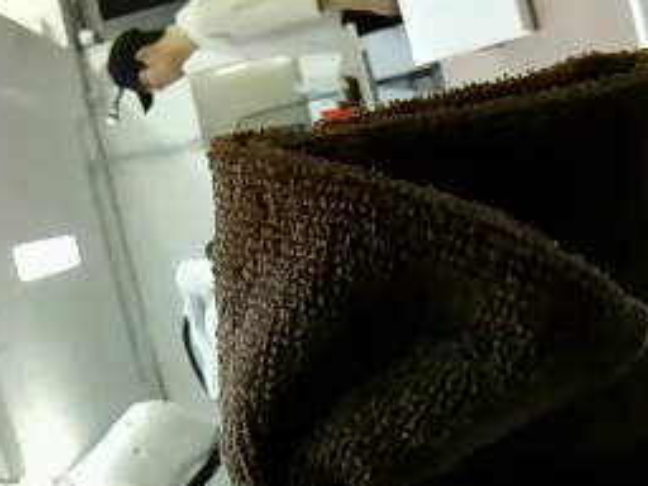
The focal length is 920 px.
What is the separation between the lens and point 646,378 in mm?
135

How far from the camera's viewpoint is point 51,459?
3.85 meters

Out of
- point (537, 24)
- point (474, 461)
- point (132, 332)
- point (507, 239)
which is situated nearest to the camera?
point (507, 239)

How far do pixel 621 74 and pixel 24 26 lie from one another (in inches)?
211.41

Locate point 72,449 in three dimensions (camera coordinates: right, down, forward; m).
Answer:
(-1.156, 0.952, 4.089)

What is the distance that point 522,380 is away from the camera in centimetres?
11.9

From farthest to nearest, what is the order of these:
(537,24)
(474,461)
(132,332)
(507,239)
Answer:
(132,332)
(537,24)
(474,461)
(507,239)

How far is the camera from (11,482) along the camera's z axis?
338.0 centimetres

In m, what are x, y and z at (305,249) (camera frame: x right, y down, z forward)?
(-0.002, 0.001, 0.122)

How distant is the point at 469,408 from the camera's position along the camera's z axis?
121 mm

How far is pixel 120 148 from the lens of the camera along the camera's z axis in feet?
19.41

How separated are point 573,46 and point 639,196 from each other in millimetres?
542

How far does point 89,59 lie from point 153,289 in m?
1.56

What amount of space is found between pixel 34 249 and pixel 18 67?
112.3 centimetres

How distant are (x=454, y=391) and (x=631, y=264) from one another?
3.3 centimetres

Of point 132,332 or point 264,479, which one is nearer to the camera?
point 264,479

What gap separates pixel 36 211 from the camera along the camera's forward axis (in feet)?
14.73

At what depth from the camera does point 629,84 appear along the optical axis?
0.407 feet

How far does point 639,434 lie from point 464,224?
0.05 meters

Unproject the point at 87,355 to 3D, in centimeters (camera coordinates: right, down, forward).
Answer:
(-121.9, 58.2, 465.2)

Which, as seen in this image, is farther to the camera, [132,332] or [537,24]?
[132,332]

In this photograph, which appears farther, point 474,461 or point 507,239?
point 474,461

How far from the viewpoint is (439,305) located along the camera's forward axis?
12.0 centimetres
